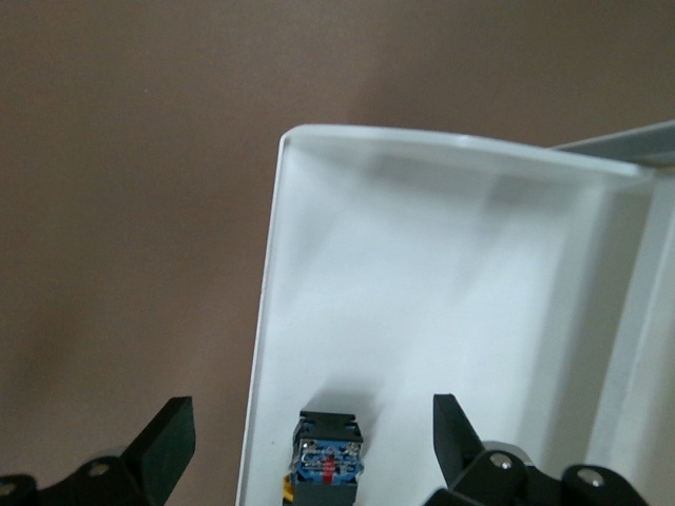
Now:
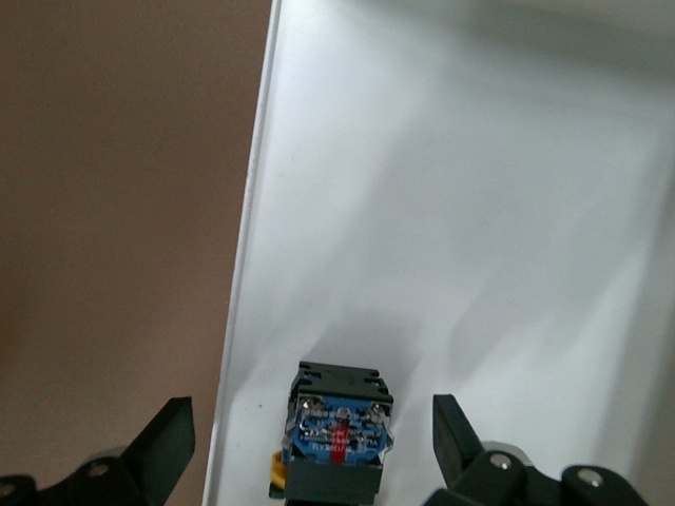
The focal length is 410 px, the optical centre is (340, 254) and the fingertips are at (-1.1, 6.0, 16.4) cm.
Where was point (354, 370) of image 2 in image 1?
[338, 416]
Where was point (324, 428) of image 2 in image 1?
[318, 460]
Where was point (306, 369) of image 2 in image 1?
[304, 417]
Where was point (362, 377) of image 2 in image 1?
[343, 423]
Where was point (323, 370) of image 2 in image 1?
[316, 418]
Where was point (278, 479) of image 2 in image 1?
[288, 494]
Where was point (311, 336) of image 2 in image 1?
[307, 394]
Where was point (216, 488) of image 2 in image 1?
[244, 502]
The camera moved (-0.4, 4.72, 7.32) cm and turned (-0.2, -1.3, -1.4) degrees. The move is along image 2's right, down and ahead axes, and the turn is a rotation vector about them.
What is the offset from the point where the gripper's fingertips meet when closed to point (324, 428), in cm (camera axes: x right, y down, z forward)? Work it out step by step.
Match in image 1: (318, 460)
Lens distortion: small, but the parallax is too slight for a reliable depth
Estimated depth ≈ 13.7 cm
Right of the camera = (x − centre x) × depth ÷ focal length = (324 − 340) × 13.7 ÷ 410 = -0.5 cm
Down from the camera = (y − centre y) × depth ÷ focal length = (428 − 254) × 13.7 ÷ 410 = 5.8 cm
Offset = (right, down, depth) − fingertips = (-0.5, 5.8, 13.7) − (-1.1, 6.0, 16.4) = (0.6, -0.2, -2.7) cm
If I closed now, would that point be between the fingertips? maybe
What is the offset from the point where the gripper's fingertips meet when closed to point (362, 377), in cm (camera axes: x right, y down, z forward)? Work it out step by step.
Match in image 1: (343, 423)
Lens distortion: small
Without the rotation = (343, 423) rotated by (0.2, 1.3, 1.4) degrees = (348, 422)
Shift in y = 422 − 377 = 45 px
Pixels from centre = 422 − 254 = 168 px
Depth = (focal length × move down − pixels from centre × move ahead) ÷ shift = (410 × 4.72 − 168 × 7.32) ÷ 45 = (1935.2 − 1229.76) ÷ 45 = 705.44 ÷ 45 = 15.7 cm
Right of the camera = (x − centre x) × depth ÷ focal length = (362 − 340) × 15.7 ÷ 410 = 0.8 cm
Down from the camera = (y − centre y) × depth ÷ focal length = (377 − 254) × 15.7 ÷ 410 = 4.7 cm
Offset = (right, down, depth) − fingertips = (0.8, 4.7, 15.7) − (-1.1, 6.0, 16.4) = (1.9, -1.3, -0.7) cm
If I closed now, would that point be between the fingertips? maybe
